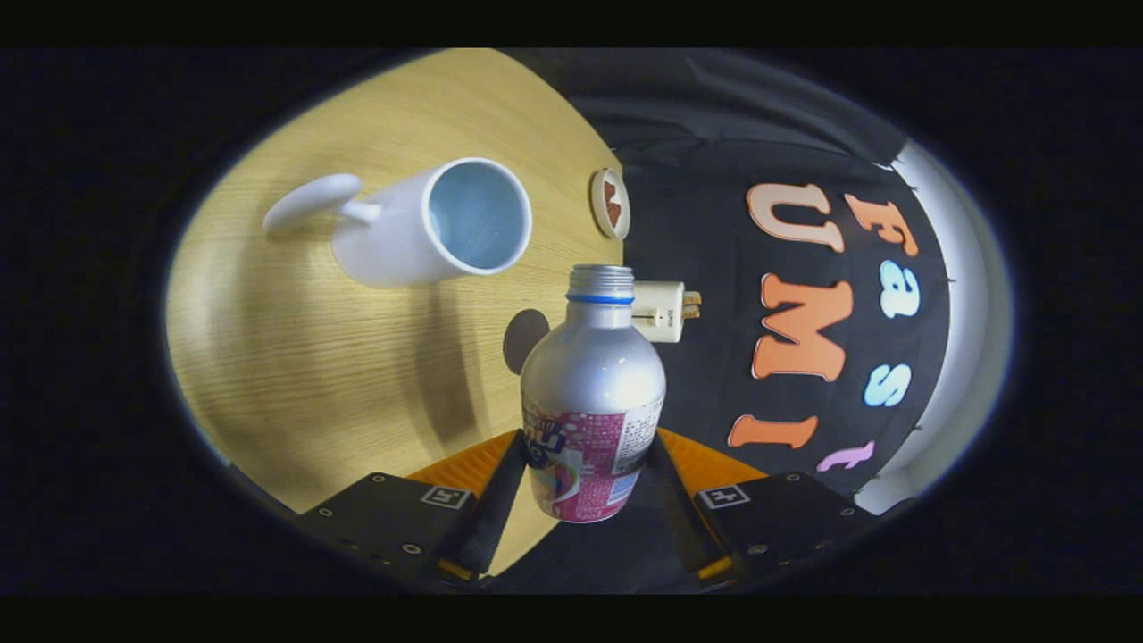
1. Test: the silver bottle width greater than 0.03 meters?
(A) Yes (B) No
(A) Yes
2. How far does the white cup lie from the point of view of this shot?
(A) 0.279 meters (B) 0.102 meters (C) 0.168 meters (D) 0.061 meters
(B) 0.102 meters
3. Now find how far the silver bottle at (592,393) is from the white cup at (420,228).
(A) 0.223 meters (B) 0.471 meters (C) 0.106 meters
(C) 0.106 meters
